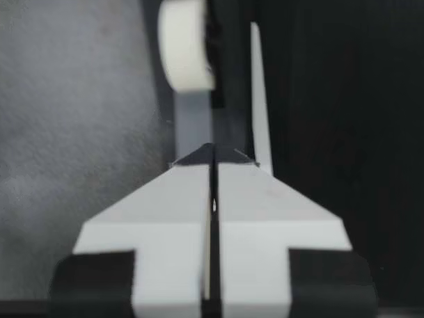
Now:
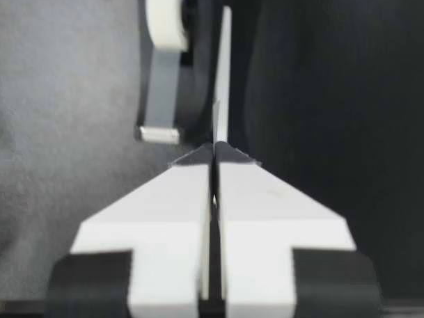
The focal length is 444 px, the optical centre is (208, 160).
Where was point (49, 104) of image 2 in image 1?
[52, 165]
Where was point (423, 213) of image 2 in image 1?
out of view
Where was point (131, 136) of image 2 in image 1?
hidden
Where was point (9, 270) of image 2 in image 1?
out of view
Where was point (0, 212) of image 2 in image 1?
[20, 293]
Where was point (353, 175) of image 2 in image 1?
out of view
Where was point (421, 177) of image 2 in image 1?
out of view
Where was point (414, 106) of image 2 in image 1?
out of view
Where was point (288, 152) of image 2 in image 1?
[347, 187]
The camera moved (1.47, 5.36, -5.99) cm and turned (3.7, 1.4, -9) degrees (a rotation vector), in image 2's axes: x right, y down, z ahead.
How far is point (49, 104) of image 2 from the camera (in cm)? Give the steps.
Same point in image 1: (52, 165)
Lens distortion: small
Without the rotation = (52, 165) rotated by (-3.7, -1.4, 9) degrees = (38, 168)
Shift in y = 168 − 104 = 64 px
Pixels from centre = 168 − 160 = 8 px
Depth = (focal length × move down − pixels from centre × move ahead) ÷ shift = (444 × 5.36 − 8 × (-5.99)) ÷ 64 = (2379.84 − (-47.92)) ÷ 64 = 2427.76 ÷ 64 = 37.9 cm
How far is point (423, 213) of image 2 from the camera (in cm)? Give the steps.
Same point in image 1: out of view, so can't triangulate
Depth by eye ≈ 32.0 cm
